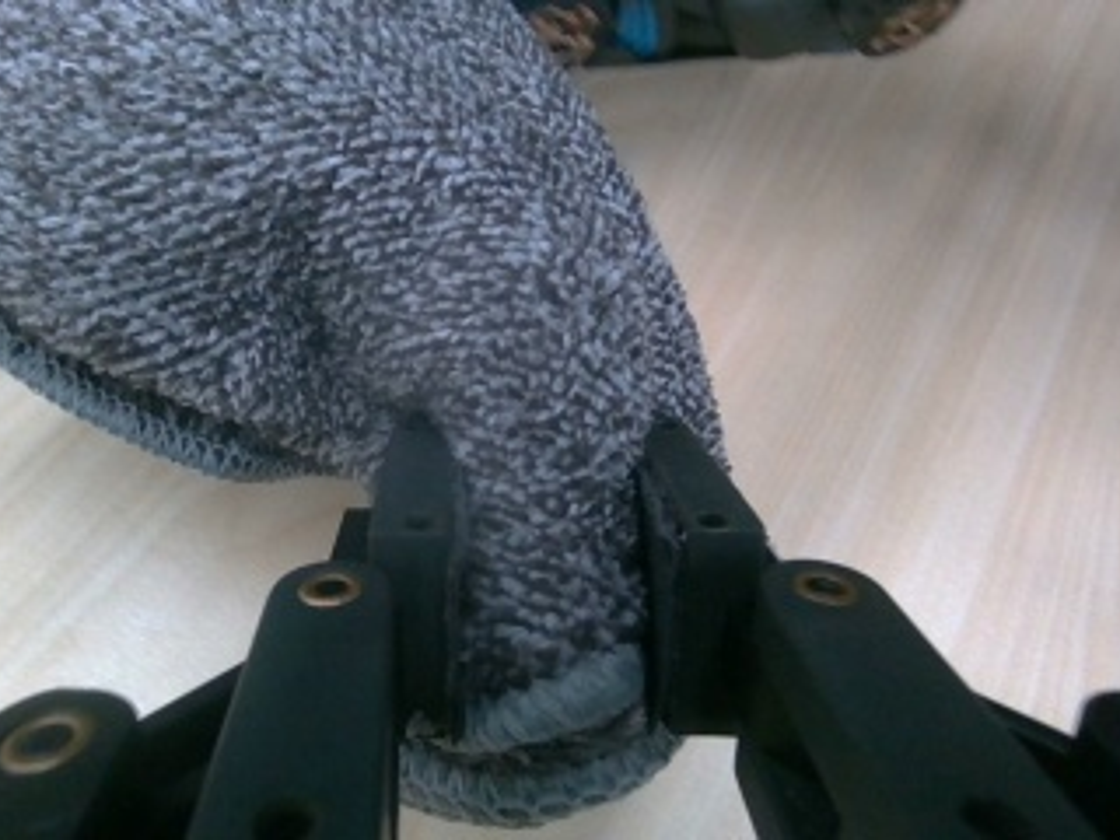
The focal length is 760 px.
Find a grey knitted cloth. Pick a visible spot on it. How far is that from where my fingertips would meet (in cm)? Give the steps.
Where the fingertips would meet: at (527, 470), depth ≈ 11.4 cm
Grey knitted cloth: at (264, 215), depth ≈ 9.2 cm
Ahead = object depth - fingertip depth = 9.2 - 11.4 = -2.2 cm
Right of the fingertips ≈ -3.4 cm
Down from the fingertips ≈ -3.2 cm
Distance = √(ahead² + right² + down²) = √((-2.2)² + (-3.4)² + (-3.2)²) = 5.2 cm
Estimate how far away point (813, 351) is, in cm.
19.5
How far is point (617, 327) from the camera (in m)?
0.095
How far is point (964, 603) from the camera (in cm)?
17.7
